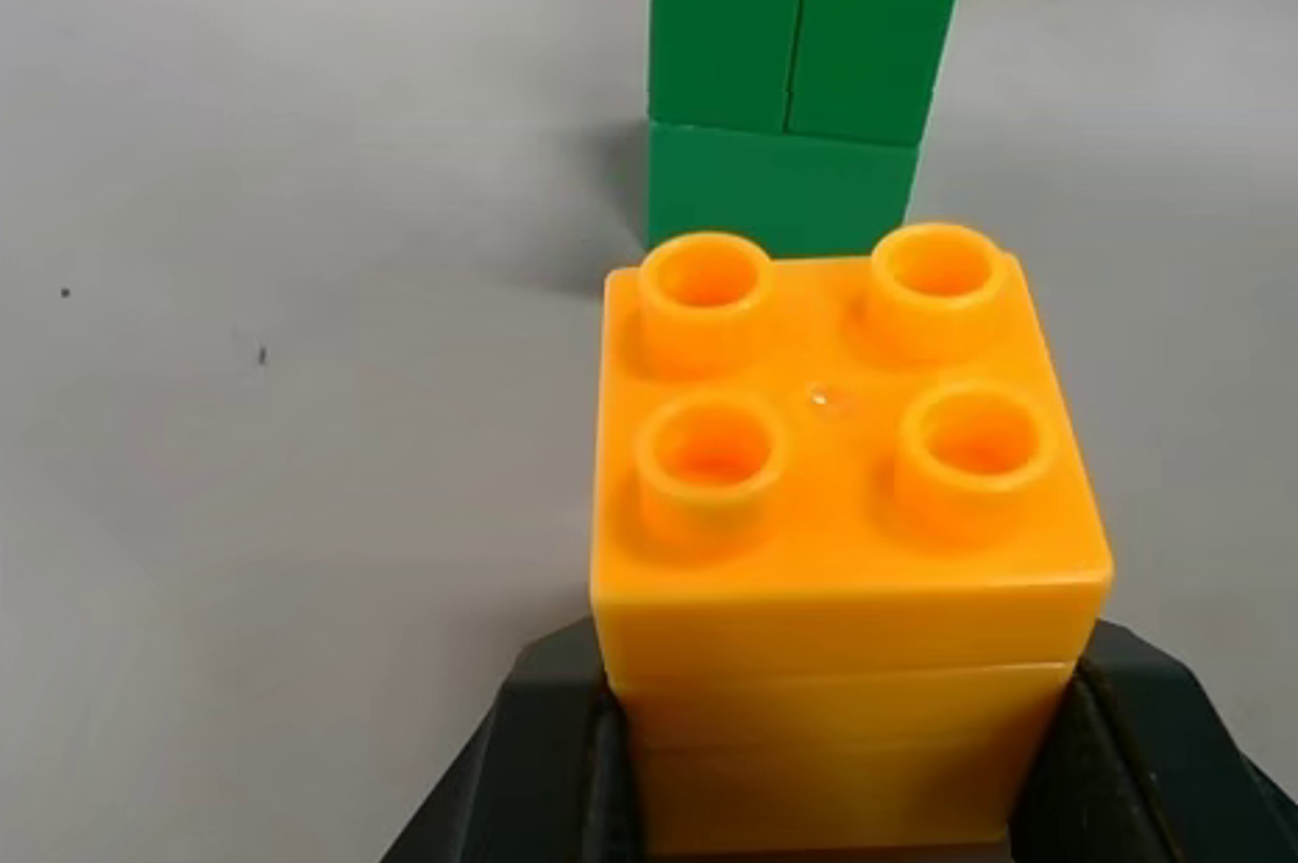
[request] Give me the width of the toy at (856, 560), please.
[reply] 3.3cm.
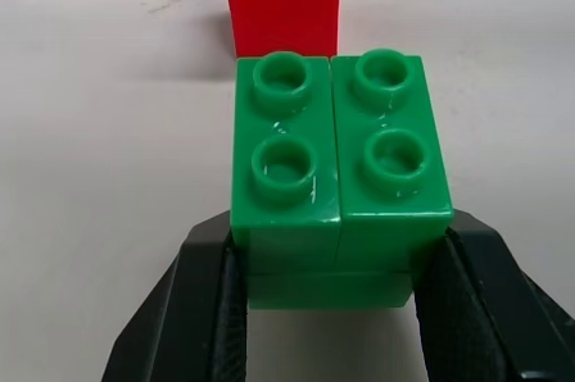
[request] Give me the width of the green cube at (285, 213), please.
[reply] 1.6cm.
